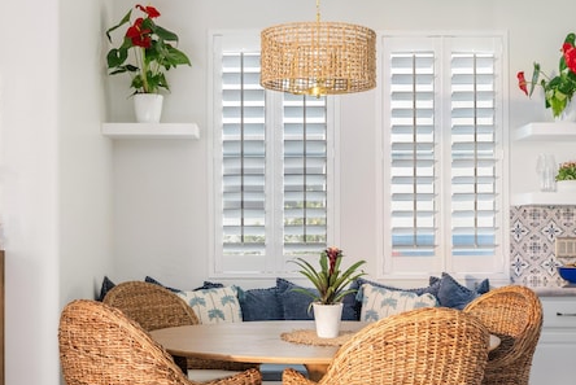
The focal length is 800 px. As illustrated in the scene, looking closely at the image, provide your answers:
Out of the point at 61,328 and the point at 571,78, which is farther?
the point at 571,78

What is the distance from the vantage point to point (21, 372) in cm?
338

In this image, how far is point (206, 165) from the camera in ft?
14.9

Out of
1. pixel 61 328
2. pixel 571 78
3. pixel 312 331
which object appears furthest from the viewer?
pixel 571 78

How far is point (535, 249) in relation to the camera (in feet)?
14.8

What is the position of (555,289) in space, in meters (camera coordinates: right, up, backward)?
(1.35, -0.49, -3.96)

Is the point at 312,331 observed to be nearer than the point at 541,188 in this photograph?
Yes

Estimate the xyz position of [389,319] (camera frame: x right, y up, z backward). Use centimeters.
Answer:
(30, -38, -235)

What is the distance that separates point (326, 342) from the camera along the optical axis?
9.42ft

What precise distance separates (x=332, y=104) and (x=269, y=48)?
151 cm

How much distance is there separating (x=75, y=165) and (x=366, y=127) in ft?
5.50

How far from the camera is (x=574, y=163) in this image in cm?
437

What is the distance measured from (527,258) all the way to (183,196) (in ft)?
6.54

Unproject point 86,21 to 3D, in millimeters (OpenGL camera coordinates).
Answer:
(-989, 839, -3959)

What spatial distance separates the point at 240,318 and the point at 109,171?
1.11m

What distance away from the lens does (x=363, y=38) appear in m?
3.06

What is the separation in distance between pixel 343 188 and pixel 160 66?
1233mm

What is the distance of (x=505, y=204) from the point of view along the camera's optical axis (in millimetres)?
4524

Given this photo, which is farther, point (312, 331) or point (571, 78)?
point (571, 78)

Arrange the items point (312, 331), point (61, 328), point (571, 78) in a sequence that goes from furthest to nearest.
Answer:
point (571, 78)
point (312, 331)
point (61, 328)

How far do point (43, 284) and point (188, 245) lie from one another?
1.24 m

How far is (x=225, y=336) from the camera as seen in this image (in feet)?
9.99

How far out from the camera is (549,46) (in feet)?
15.0
